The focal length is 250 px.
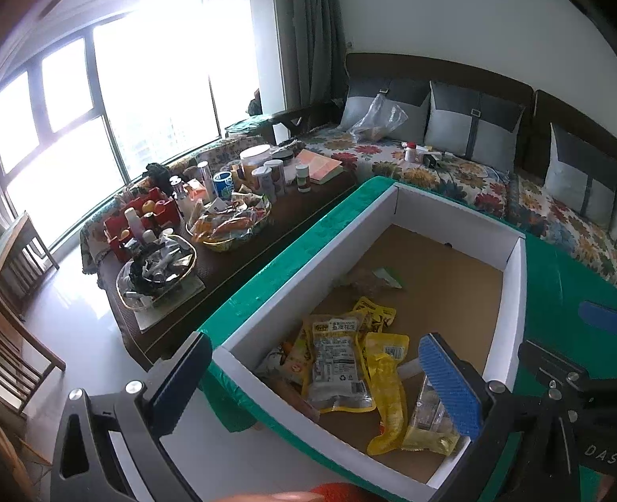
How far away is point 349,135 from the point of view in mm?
1357

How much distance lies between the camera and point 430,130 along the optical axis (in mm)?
1145

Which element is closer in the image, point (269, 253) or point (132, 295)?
point (132, 295)

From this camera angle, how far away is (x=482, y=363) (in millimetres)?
280

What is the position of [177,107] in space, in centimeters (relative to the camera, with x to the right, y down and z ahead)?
(-148.1, -163.5, 213.2)

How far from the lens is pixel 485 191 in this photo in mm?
810

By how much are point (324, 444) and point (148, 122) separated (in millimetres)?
2969

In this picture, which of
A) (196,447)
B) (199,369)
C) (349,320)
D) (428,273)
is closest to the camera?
(199,369)

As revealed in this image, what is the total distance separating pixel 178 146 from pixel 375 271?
285.9 centimetres

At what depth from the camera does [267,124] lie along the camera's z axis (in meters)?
1.337

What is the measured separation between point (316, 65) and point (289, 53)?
21.4 centimetres

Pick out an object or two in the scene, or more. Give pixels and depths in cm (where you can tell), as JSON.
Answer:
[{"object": "yellow peanut packet", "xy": [338, 364], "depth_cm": 28.5}, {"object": "plain yellow pouch", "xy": [386, 388], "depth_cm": 25.4}, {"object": "wire bowl", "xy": [155, 273]}, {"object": "dark coffee table", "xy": [271, 229], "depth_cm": 70.2}, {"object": "white cardboard box", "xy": [513, 292], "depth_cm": 29.2}, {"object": "clear packet", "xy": [428, 420]}]

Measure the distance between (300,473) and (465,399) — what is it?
3.339 feet

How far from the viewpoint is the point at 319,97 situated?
1.518 meters

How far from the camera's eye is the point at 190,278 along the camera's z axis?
56.1cm

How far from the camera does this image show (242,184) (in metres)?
0.733

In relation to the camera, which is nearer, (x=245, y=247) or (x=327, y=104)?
(x=245, y=247)

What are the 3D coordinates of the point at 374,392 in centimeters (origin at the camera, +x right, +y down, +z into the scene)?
(7.8, 16.8, 25.0)
